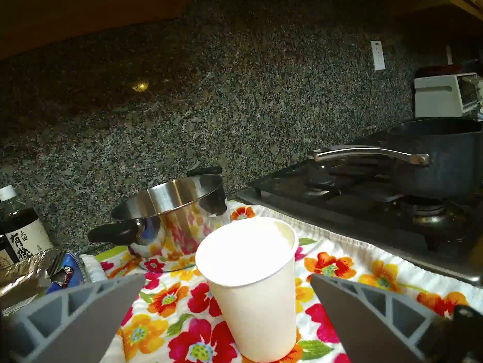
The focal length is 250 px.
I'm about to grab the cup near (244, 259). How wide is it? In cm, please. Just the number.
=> 6.5
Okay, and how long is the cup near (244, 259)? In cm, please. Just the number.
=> 12.4
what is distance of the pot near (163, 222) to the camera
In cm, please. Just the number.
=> 33.6
